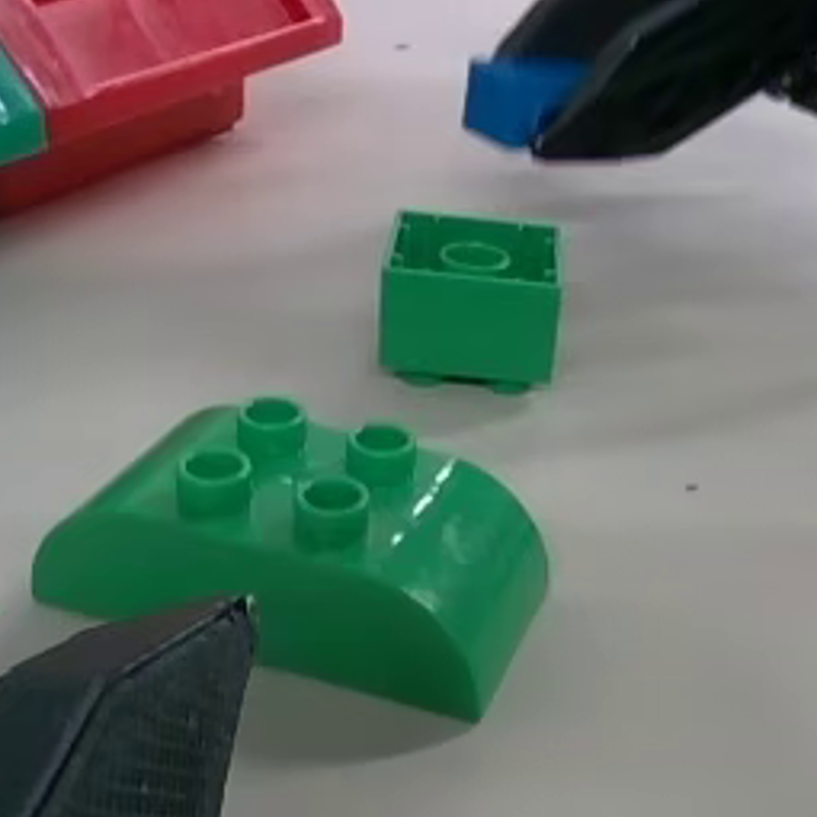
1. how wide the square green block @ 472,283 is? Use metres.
0.031 metres.
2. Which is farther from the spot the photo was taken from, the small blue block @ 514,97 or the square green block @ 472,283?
The small blue block.
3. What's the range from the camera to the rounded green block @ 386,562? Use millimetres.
153 millimetres.
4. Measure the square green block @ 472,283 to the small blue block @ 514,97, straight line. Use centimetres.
9.6 centimetres.
